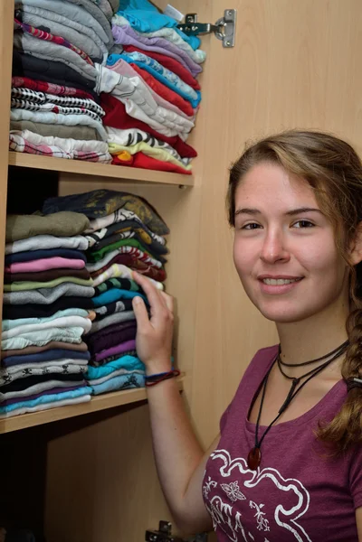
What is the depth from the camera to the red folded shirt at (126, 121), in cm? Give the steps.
Opposite edges: (100, 99), (195, 157)
Real span across the line of sight: about 23.2 cm
Apparent span = sqrt((195 - 100)^2 + (157 - 99)^2) = 111 px
Focal length: about 690 px
Distance from the camera = focal length * real span / apparent span = 690 * 23.2 / 111 = 144.2 cm
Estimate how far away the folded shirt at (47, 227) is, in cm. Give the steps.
Opposite edges: (5, 230), (89, 220)
Real span across the line of sight: about 15.9 cm
Apparent span = sqrt((89 - 5)^2 + (230 - 220)^2) = 85 px
Distance from the camera = focal length * real span / apparent span = 690 * 15.9 / 85 = 129.1 cm
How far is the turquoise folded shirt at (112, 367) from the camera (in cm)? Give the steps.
Opposite edges: (87, 371), (142, 363)
Real span across the line of sight: about 12.1 cm
Apparent span = sqrt((142 - 87)^2 + (371 - 363)^2) = 56 px
Distance from the camera = focal length * real span / apparent span = 690 * 12.1 / 56 = 149.1 cm
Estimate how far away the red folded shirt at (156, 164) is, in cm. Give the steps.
Opposite edges: (112, 158), (190, 171)
Real span across the line of sight: about 17.3 cm
Apparent span = sqrt((190 - 112)^2 + (171 - 158)^2) = 79 px
Distance from the camera = focal length * real span / apparent span = 690 * 17.3 / 79 = 151.1 cm
